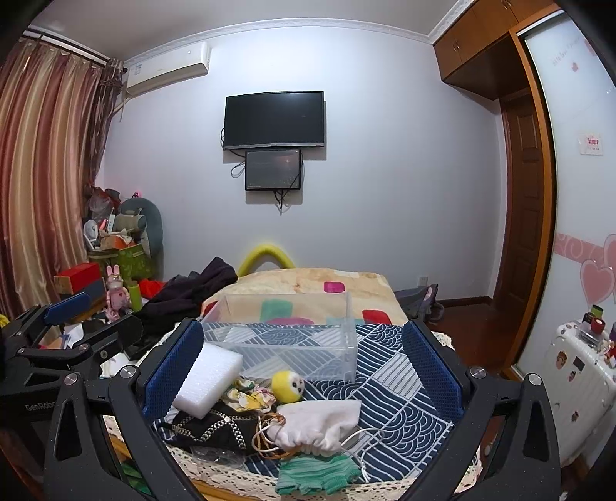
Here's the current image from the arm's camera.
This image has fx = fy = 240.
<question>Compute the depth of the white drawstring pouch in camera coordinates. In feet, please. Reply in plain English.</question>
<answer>The white drawstring pouch lies at roughly 0.7 feet from the camera.</answer>
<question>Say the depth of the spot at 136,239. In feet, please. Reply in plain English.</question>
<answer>Along the camera's viewing axis, the spot at 136,239 is 5.1 feet out.</answer>
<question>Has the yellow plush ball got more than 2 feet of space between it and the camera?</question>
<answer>No</answer>
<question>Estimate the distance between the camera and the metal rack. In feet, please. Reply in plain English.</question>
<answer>I can't find the metal rack in this picture.</answer>
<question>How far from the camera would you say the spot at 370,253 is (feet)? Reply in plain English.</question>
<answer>From where the picture was taken, the spot at 370,253 is about 5.8 feet away.</answer>
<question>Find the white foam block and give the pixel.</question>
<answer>208,380</answer>
